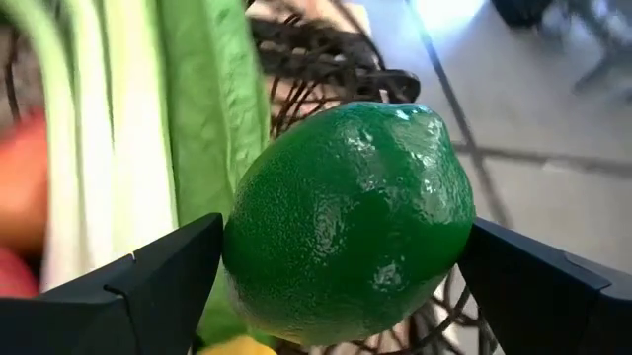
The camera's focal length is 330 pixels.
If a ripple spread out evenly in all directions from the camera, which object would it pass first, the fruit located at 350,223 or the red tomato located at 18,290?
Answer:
The fruit
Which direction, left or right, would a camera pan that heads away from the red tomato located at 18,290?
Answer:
Right
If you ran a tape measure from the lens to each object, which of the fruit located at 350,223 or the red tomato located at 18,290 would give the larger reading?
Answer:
The red tomato
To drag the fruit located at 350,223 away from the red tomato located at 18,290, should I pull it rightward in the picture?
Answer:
Yes
